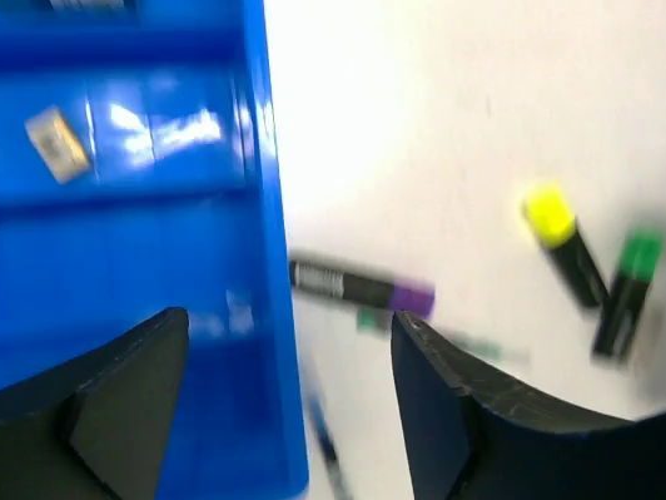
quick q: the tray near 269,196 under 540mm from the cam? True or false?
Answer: true
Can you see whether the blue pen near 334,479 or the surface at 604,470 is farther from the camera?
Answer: It would be the blue pen near 334,479.
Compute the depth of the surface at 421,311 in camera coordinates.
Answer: About 343mm.
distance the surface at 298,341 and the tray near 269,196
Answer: Close to 130mm.
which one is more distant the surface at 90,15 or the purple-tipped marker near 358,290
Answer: It's the purple-tipped marker near 358,290.
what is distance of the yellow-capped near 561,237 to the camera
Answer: The yellow-capped near 561,237 sits about 366mm away.
